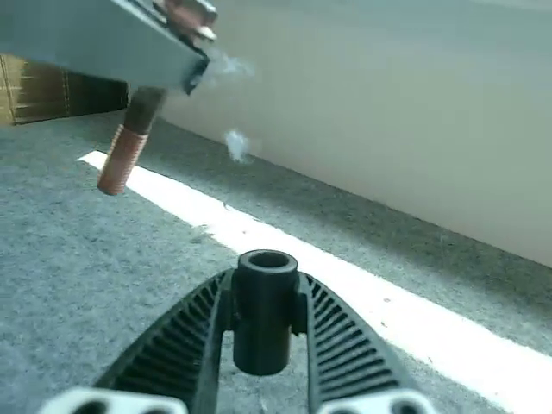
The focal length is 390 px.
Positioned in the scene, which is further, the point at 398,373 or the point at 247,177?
the point at 247,177

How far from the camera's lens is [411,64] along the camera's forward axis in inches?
16.93

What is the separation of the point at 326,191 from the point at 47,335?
0.349 meters

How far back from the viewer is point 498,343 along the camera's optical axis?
1.018ft

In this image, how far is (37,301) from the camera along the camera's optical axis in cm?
29.1

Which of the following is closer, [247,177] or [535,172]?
[535,172]

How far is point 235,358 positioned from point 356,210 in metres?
0.376

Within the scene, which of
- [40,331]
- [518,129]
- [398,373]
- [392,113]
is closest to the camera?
[398,373]

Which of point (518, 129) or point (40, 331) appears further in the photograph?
point (518, 129)

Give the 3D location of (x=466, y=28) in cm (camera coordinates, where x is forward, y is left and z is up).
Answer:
(38.9, -17.9, 17.8)

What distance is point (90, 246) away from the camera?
0.358m

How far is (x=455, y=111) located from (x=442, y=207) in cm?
11.2

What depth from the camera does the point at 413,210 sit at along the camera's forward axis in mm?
486

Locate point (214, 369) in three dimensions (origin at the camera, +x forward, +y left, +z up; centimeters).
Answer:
(9.2, 1.7, -3.8)

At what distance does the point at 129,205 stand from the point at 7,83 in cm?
36.4

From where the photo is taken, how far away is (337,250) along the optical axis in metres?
0.399

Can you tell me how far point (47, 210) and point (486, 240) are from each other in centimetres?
47.8

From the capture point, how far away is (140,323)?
28.4 centimetres

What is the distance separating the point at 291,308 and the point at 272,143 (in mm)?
475

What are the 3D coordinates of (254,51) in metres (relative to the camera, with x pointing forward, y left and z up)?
(0.542, 0.043, 0.217)

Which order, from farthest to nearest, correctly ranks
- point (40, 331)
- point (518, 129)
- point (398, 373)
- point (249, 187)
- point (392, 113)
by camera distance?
point (249, 187), point (392, 113), point (518, 129), point (40, 331), point (398, 373)

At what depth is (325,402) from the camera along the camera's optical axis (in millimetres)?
77

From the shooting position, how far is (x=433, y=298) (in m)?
0.350
